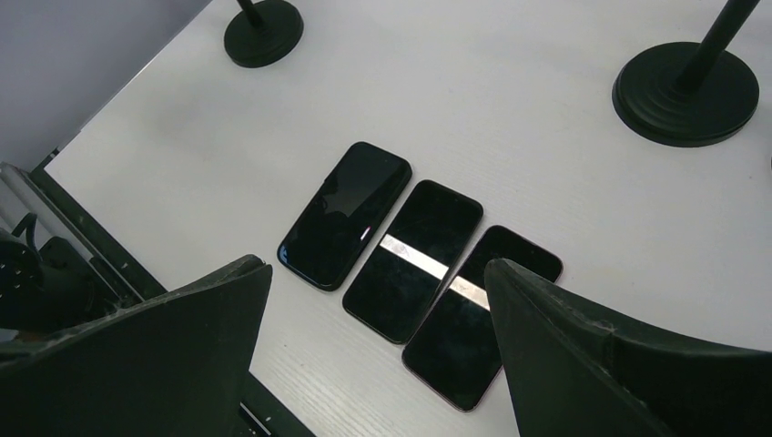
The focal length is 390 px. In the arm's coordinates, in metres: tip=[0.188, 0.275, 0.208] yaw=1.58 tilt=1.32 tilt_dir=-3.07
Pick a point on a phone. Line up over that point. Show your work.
Phone: pixel (328, 237)
Where the gripper would land: (435, 338)
Offset right in the image ~ -0.098 m
Offset up in the image ~ 0.097 m
Image right, in the arm's axes = (cos(yaw), sin(yaw)) = (cos(1.58), sin(1.58)) = (-0.009, 1.000)
Image up, in the arm's axes = (-sin(yaw), cos(yaw)) = (-1.000, -0.009)
Move = offset right * image right + offset up * image up = -0.098 * (-0.009, 1.000) + 0.097 * (-1.000, -0.009) = (-0.096, -0.099) m
New position = tip + move = (0.188, 0.275) + (-0.096, -0.099) = (0.092, 0.176) m
Length of the move = sqrt((-0.096)**2 + (-0.099)**2) = 0.138 m
Lined up to begin with (within 0.02 m)? 0.138 >= 0.02, so no
